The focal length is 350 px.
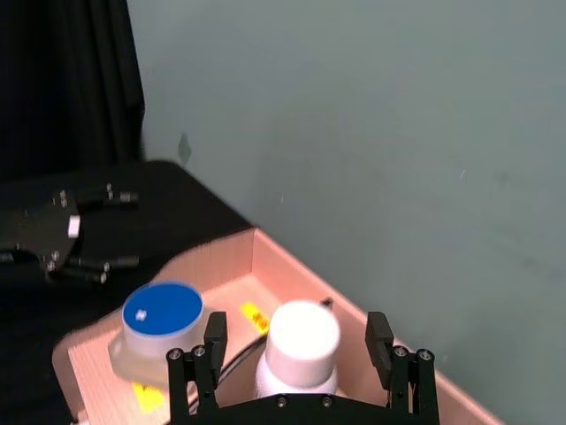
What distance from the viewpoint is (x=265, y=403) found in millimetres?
104

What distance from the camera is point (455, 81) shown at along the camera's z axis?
0.294 metres

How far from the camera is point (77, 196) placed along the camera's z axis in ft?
1.113

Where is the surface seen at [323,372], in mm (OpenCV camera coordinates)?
(20, 75, 163)

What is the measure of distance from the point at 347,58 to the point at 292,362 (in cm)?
32.6

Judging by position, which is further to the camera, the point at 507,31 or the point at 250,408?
the point at 507,31

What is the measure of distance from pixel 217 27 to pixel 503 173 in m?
0.467

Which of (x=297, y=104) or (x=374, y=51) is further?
(x=297, y=104)

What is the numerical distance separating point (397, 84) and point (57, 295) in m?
0.455

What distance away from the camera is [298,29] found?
0.417m

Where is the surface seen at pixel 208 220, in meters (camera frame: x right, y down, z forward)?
(-0.125, 0.014, 0.600)

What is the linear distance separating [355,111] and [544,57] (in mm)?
175

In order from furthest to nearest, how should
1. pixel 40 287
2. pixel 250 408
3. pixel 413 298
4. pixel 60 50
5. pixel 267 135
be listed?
pixel 60 50
pixel 267 135
pixel 40 287
pixel 413 298
pixel 250 408

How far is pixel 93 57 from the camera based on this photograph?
0.794 meters

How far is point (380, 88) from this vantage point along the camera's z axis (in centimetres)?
35.2

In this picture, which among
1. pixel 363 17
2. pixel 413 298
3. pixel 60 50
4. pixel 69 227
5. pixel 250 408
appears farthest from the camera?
pixel 60 50

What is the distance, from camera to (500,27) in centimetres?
26.0

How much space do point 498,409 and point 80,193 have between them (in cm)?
46.5

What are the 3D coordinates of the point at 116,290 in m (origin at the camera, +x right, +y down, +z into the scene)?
(-0.208, 0.099, 0.438)

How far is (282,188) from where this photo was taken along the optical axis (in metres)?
0.526

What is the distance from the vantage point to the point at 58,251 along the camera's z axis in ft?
0.978

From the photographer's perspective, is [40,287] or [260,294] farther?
[40,287]

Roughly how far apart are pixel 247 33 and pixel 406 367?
49.0 centimetres
